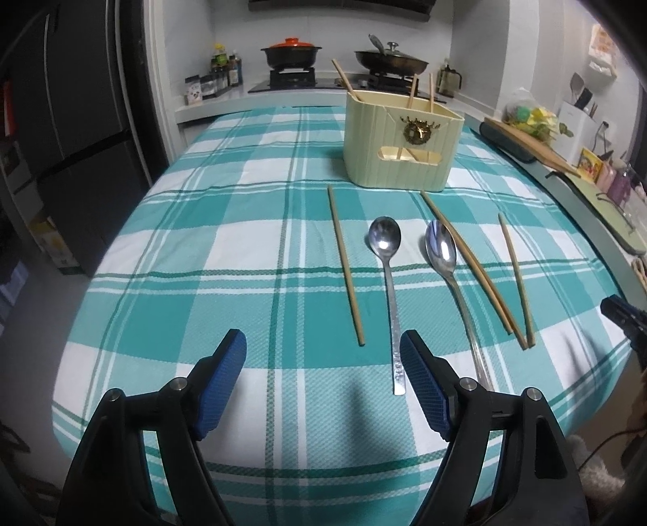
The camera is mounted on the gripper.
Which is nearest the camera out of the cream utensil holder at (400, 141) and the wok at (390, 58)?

The cream utensil holder

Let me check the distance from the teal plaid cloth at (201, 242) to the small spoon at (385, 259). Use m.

About 0.20 m

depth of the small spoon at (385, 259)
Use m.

About 0.25 m

